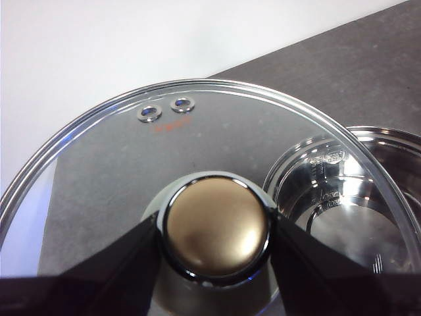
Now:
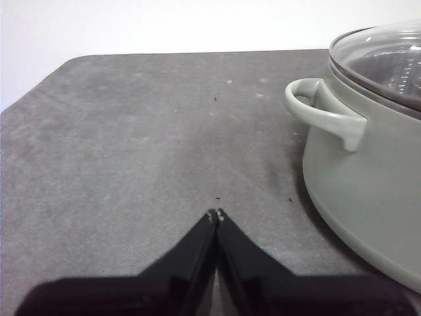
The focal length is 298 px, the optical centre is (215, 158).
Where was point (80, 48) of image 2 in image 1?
hidden
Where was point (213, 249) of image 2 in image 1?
on the gripper
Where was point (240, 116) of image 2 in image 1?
hidden
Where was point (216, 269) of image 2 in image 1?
on the gripper
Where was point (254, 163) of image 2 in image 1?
hidden
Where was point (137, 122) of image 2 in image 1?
hidden
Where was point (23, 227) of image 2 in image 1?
out of view
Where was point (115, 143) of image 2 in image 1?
hidden
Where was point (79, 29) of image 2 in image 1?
[61, 117]
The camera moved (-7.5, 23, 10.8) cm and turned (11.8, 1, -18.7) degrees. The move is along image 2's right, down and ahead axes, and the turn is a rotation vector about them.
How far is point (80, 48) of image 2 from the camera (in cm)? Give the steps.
Match in image 1: hidden, so can't triangulate
Depth ≈ 73.1 cm
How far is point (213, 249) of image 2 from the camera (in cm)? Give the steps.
Match in image 1: it moves with the camera, so can't triangulate
Depth ≈ 11.2 cm
